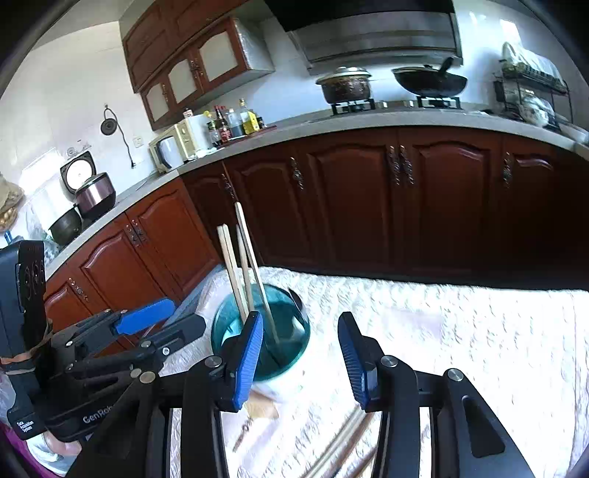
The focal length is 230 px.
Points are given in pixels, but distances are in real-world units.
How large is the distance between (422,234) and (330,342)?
711mm

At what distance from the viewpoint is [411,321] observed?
11.72 inches

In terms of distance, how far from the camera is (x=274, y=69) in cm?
103.5

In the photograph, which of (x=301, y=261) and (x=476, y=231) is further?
(x=301, y=261)

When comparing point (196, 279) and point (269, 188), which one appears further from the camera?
point (196, 279)

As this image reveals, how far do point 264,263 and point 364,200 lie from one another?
2.446ft

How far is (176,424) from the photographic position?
0.259 metres

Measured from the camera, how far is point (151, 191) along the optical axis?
1.032m

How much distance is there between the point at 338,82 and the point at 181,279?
53.48 inches

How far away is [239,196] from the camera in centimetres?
110.7

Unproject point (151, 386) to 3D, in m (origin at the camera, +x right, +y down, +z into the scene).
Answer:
(-0.050, 0.044, 0.058)

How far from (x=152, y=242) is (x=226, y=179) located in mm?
548

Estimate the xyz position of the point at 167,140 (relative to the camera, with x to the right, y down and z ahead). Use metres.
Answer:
(-0.822, -0.768, 1.119)

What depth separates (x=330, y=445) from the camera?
0.215 m

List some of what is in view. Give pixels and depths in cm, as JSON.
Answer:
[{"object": "holder", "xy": [257, 331], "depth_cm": 10.8}]

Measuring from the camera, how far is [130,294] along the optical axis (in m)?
0.977

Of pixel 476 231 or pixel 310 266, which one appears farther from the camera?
pixel 310 266

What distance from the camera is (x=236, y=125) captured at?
116.9 centimetres
